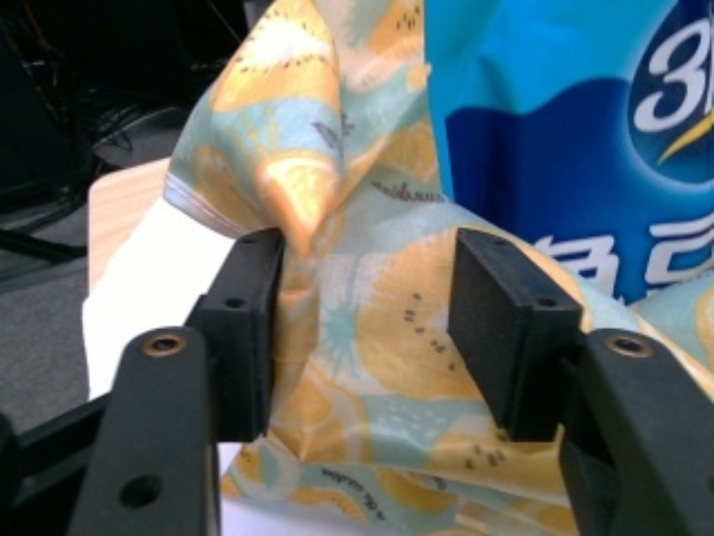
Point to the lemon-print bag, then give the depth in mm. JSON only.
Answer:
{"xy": [367, 336], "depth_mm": 113}

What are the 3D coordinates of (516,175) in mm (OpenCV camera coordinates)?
(42, -25, 130)

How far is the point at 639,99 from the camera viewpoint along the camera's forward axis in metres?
0.12

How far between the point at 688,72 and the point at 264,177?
10.9 cm

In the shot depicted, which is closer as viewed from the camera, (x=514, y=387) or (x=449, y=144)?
(x=514, y=387)

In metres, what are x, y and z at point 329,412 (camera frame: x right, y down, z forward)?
(-0.007, 0.036, 0.121)

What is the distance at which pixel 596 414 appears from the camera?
0.07 meters

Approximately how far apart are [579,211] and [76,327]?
125.8 cm

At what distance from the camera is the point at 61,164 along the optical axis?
4.619 feet

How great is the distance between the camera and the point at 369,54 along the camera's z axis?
120 mm

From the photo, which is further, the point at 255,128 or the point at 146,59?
the point at 146,59

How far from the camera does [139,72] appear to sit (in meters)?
1.62

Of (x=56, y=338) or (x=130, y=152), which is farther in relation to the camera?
(x=130, y=152)

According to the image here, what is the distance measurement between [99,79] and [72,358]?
3.734ft

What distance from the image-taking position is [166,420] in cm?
5.6

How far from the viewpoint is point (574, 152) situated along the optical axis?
0.427ft

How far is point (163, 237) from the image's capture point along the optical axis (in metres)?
0.40

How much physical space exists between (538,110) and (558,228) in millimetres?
40
